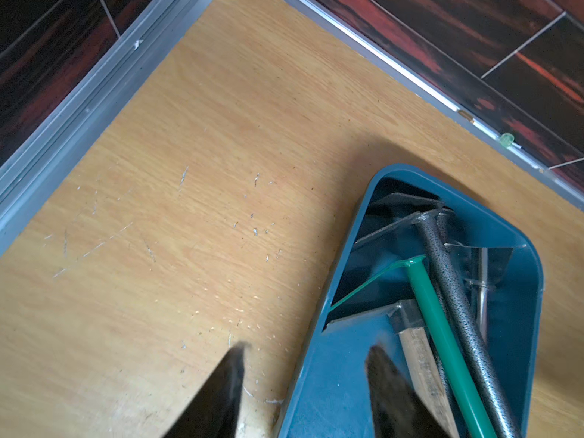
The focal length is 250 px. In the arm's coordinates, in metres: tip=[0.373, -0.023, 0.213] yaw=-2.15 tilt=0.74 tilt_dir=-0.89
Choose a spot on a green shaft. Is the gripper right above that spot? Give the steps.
Green shaft: at (474, 413)
Spot straight below the gripper: (250, 303)
Error right in the image ≈ 0.210 m
Error up in the image ≈ -0.093 m
Image right, in the arm's axes = (cos(yaw), sin(yaw)) = (cos(-2.15), sin(-2.15)) = (-0.547, -0.837)
Image up, in the arm's axes = (-sin(yaw), cos(yaw)) = (0.837, -0.547)
Move = error right · image right + error up · image up = 0.210 · (-0.547, -0.837) + (-0.093) · (0.837, -0.547) = (-0.193, -0.125) m
Goal = tip + move = (0.373, -0.023) + (-0.193, -0.125) = (0.180, -0.148) m
Distance to move = √((-0.193)² + (-0.125)²) = 0.230 m
Lined up (within 0.02 m)? 0.230 ≥ 0.02, so no
